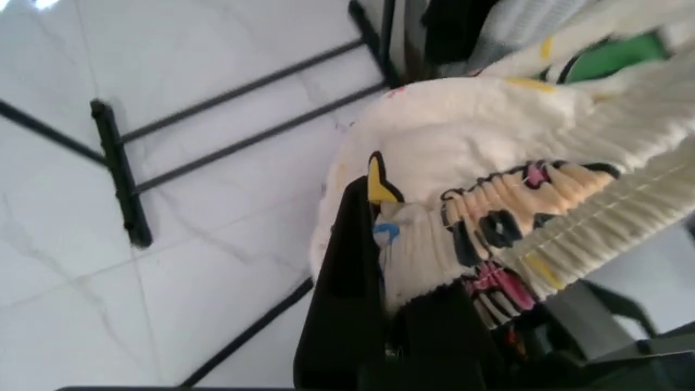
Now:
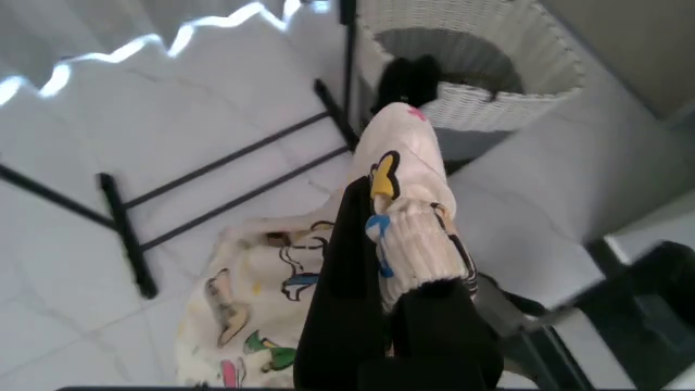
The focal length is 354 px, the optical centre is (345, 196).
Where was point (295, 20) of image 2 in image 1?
out of view
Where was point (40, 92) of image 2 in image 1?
[36, 5]
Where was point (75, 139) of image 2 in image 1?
[71, 61]
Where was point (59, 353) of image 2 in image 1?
[43, 298]
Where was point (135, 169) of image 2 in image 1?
[133, 99]
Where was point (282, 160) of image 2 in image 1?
[305, 96]
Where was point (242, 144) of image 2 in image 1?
[258, 75]
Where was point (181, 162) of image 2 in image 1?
[187, 92]
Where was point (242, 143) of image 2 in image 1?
[258, 74]
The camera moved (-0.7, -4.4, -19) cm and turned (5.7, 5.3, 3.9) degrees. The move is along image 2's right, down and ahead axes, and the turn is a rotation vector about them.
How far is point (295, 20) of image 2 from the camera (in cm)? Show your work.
In image 1: out of view, so can't triangulate
Depth by eye: about 132.0 cm
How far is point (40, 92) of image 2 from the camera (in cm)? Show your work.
In image 1: (36, 5)
Lens distortion: small
With the camera's turn undone = (36, 5) rotated by (-5.7, -5.3, -3.9) degrees = (-22, 56)
Parallax in x = -22 - 40 = -62 px
Pixels from centre = -22 - 345 = -367 px
Depth = (focal length * move right - pixels from centre * move ahead) / parallax = (354 * (-0.7) - (-367) * (-19)) / (-62) = (-247.8 - 6973) / (-62) = -7220.8 / (-62) = 116.5 cm
